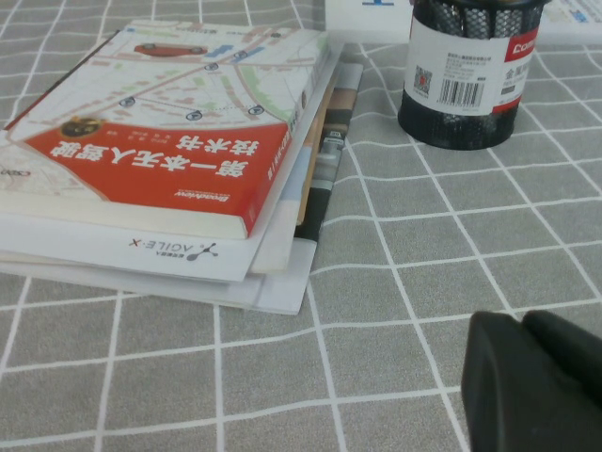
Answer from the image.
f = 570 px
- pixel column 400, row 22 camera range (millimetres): 550
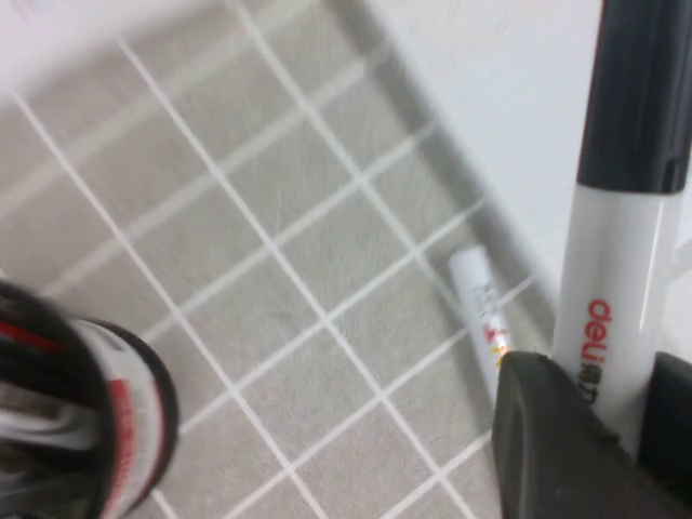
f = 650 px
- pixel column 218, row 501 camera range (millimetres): 268
